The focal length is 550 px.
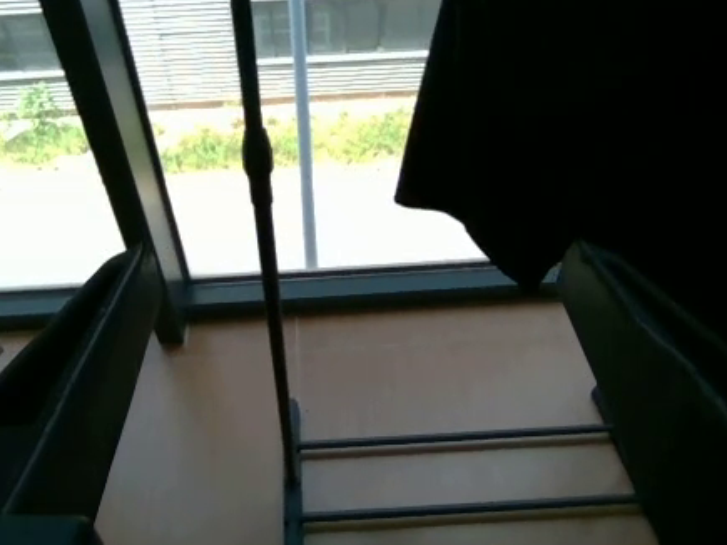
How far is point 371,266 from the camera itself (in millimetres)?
1659

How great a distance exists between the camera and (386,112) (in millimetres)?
1374

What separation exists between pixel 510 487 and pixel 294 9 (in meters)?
1.152

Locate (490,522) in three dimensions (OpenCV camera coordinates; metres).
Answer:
(0.263, 0.522, 1.131)

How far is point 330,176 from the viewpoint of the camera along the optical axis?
1481 millimetres

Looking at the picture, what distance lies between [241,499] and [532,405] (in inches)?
28.50

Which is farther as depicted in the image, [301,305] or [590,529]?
[301,305]

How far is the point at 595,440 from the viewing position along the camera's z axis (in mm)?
1277

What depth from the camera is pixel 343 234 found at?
63.23 inches

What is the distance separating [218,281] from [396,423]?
68.1cm

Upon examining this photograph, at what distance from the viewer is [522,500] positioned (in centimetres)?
115.5

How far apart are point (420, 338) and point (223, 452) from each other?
598 millimetres

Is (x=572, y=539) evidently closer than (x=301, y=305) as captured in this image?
Yes

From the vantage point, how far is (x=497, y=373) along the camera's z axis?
141.1cm

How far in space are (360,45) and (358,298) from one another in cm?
67.4

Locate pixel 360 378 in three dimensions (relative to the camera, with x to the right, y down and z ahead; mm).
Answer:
(-11, 275, 1396)

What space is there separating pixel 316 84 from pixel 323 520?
998 mm

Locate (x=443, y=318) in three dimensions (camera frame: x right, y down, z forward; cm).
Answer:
(22.4, 13.1, 155.2)

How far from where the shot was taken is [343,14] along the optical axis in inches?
47.65

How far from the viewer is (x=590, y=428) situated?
1.275m
